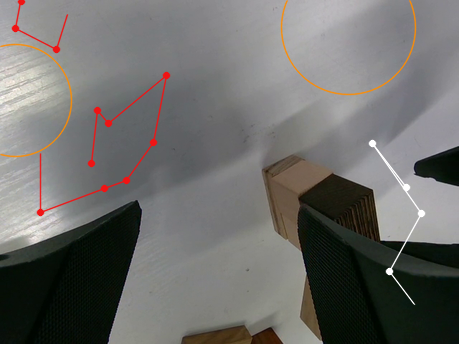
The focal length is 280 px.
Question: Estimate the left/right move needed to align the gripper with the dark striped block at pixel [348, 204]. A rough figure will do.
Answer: 70 millimeters right

